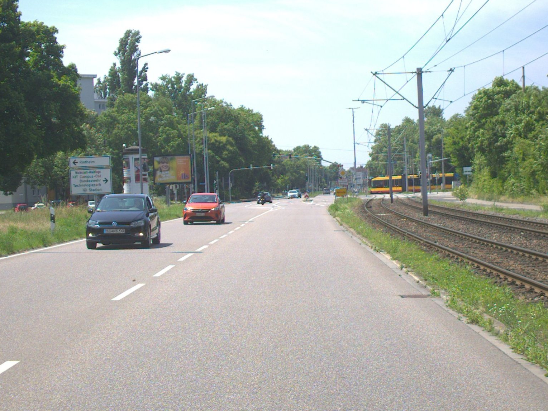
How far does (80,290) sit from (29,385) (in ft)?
30.6

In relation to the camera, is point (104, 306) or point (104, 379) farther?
point (104, 306)

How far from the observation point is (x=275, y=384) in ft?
32.0

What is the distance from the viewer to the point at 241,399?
8908 millimetres

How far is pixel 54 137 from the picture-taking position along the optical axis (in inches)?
2941

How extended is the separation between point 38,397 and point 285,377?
2.05 m

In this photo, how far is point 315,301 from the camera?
669 inches

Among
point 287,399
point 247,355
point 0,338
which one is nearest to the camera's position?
point 287,399

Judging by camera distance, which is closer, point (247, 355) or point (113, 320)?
point (247, 355)

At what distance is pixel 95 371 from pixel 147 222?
74.0ft

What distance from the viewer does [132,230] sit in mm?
32760

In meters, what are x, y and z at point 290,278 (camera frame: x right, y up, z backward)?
(0.28, -1.26, -21.16)

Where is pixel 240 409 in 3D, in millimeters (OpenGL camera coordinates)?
(-237, -1419, -8606)

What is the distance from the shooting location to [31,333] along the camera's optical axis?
13.2 meters

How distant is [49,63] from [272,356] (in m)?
68.5

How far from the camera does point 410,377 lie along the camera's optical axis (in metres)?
10.0

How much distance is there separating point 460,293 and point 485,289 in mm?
524

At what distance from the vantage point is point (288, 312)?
50.5 ft

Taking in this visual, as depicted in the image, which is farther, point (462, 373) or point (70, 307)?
point (70, 307)

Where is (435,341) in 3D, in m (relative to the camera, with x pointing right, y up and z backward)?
(1.64, -1.37, -12.44)

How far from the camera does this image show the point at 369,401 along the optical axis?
29.4 feet

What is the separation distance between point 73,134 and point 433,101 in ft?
80.1

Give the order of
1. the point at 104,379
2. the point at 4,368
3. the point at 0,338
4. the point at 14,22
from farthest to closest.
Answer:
the point at 14,22 → the point at 0,338 → the point at 4,368 → the point at 104,379
